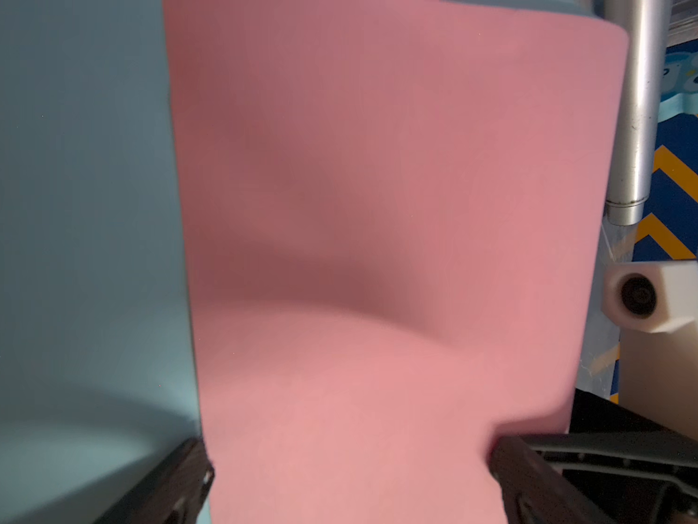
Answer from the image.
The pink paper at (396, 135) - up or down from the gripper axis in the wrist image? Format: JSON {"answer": "up"}
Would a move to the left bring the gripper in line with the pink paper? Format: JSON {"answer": false}
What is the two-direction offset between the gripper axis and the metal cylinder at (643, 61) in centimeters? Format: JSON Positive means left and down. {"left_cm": -20.3, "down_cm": -11.4}
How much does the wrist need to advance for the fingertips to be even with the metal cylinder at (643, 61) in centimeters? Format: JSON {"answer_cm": 19.7}
